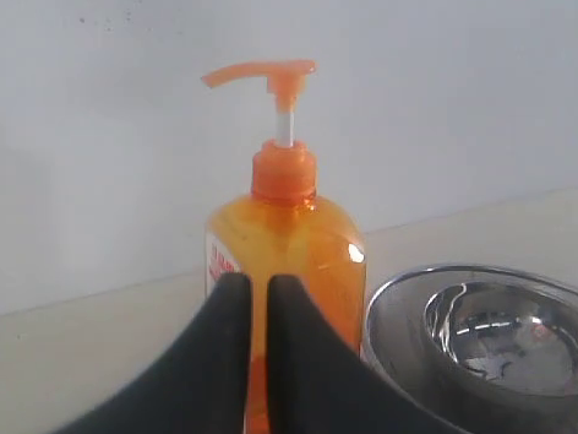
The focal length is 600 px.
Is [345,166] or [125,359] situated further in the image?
[345,166]

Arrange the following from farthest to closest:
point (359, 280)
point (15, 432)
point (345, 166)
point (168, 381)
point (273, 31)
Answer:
point (345, 166), point (273, 31), point (15, 432), point (359, 280), point (168, 381)

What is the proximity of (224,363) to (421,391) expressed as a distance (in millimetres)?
424

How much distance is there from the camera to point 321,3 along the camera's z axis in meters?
0.601

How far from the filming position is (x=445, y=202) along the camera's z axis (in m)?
0.802

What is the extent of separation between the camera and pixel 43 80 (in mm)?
518

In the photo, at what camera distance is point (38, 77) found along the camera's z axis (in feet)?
1.693

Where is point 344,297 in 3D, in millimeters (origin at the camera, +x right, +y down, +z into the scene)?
(29, 42, 324)

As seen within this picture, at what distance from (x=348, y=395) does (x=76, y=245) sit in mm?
565

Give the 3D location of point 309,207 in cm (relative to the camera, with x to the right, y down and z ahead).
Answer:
(1.1, -0.5, 32.4)

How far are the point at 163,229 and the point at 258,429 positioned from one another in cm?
31.9

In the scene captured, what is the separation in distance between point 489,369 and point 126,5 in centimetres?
42.7

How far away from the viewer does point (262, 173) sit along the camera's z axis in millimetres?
319

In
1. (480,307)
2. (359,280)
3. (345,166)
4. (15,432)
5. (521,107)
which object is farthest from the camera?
(521,107)

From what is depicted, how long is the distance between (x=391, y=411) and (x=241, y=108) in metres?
0.561

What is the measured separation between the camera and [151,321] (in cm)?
59.0

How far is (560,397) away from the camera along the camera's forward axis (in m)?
0.417

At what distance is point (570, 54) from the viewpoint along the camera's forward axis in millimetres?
785

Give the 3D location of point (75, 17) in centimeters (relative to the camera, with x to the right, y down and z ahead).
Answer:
(-18.5, -17.2, 50.9)

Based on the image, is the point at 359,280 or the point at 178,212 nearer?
the point at 359,280

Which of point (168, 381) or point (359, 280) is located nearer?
point (168, 381)

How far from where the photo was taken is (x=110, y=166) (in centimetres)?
57.7
